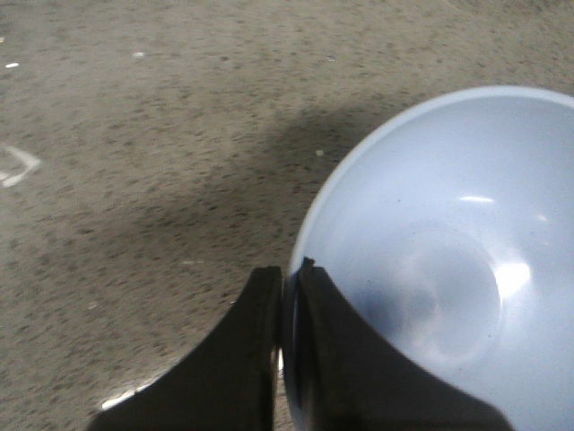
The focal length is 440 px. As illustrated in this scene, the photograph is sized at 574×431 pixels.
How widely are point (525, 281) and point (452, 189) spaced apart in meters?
0.047

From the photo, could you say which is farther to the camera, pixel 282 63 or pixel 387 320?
pixel 282 63

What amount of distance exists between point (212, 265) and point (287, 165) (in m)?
0.071

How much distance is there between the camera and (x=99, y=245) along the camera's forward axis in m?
0.235

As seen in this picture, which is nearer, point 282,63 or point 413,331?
point 413,331

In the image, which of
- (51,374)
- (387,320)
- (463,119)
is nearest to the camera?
(463,119)

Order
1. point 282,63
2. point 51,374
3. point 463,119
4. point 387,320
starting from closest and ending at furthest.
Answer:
point 463,119, point 387,320, point 51,374, point 282,63

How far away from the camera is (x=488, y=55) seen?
0.284m

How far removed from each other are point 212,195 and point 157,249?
0.136ft

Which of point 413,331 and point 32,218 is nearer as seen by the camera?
point 413,331

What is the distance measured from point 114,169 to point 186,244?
0.187ft

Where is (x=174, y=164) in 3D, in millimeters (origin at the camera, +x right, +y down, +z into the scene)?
(-64, -17, 247)

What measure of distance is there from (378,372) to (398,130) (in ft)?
0.268

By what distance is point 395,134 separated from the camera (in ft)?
0.445

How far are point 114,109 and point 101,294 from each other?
0.331 ft

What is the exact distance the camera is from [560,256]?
16.4 cm

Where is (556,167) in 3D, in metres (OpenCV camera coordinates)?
(0.092, -0.010, 0.152)

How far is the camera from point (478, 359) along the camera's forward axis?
16.9 cm

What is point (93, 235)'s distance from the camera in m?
0.236

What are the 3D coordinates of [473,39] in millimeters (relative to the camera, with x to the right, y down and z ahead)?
(119, -100, 284)

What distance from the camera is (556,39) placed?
293mm

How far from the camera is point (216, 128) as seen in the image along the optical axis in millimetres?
253

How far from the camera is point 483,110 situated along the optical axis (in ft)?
0.446
